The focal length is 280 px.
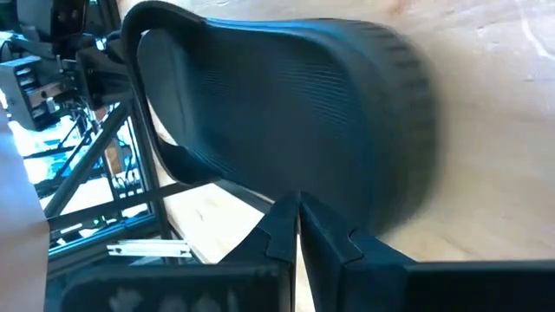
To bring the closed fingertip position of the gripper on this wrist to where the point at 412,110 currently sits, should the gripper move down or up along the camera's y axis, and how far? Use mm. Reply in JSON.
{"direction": "up", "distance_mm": 35}

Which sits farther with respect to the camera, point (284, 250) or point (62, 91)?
point (62, 91)

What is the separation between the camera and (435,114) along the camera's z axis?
100 mm

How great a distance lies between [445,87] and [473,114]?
12 millimetres

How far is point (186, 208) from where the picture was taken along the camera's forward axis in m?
0.408

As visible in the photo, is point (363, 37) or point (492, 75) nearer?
point (492, 75)

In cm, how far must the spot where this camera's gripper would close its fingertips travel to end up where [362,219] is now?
2.8

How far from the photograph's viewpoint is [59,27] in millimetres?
270

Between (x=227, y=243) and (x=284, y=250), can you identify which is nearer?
(x=284, y=250)

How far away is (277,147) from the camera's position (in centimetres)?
14.8

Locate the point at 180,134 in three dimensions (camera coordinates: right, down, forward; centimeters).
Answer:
(-7.4, -1.6, 21.9)

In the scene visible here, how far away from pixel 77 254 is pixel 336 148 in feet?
1.723

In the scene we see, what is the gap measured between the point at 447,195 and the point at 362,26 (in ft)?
0.236

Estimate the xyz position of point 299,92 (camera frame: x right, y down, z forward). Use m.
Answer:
(0.010, -0.028, 0.125)

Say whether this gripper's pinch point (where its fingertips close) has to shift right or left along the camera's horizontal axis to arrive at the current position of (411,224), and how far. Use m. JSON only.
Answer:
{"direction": "right", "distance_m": 0.046}

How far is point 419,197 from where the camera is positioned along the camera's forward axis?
112 mm

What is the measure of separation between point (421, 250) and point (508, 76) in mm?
73

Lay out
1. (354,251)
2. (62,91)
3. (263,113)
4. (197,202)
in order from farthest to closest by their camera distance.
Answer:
(197,202) → (62,91) → (263,113) → (354,251)

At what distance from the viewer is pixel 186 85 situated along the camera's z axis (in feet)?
0.626

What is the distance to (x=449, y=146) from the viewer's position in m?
0.099

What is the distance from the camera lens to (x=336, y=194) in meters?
0.126

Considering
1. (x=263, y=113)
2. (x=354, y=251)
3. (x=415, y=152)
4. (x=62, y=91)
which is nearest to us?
(x=354, y=251)

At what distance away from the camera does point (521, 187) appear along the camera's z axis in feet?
0.279

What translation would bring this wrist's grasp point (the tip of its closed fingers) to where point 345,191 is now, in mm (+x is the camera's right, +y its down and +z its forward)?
(19, -3, 12)

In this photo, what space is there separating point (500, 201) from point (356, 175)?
4.7 cm

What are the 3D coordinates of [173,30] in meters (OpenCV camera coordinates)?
(-0.064, -0.077, 0.174)
